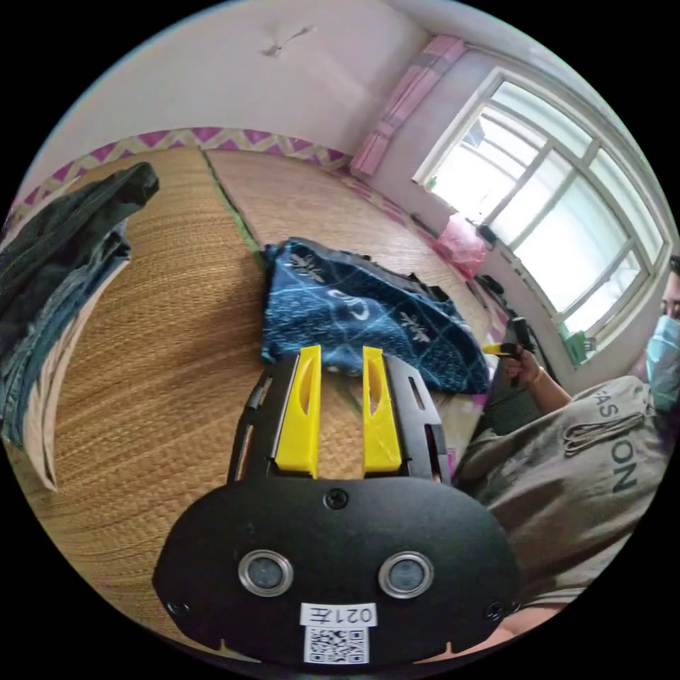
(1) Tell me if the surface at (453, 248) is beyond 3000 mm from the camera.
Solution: no
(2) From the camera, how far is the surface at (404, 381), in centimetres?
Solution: 10 cm
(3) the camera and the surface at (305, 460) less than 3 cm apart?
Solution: no
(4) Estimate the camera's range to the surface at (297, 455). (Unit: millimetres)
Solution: 65 mm
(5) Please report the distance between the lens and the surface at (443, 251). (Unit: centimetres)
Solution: 135 cm
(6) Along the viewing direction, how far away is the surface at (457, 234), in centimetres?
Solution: 129 cm
